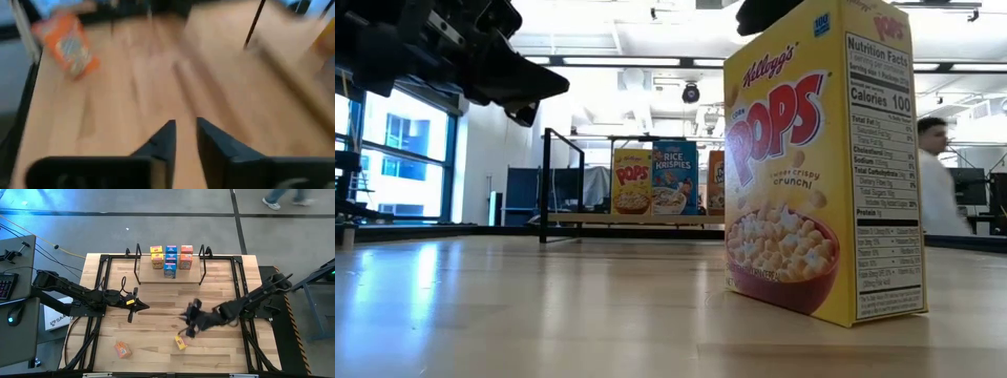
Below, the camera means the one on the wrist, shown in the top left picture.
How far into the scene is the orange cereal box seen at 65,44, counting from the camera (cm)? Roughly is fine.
I'd say 32 centimetres.

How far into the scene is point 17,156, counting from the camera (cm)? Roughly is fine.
I'd say 29 centimetres.

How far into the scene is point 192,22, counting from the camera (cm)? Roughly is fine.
I'd say 51 centimetres.

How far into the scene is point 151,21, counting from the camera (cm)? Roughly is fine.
I'd say 52 centimetres.

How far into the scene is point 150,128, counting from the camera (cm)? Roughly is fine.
I'd say 32 centimetres.

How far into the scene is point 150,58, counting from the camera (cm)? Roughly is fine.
I'd say 42 centimetres.

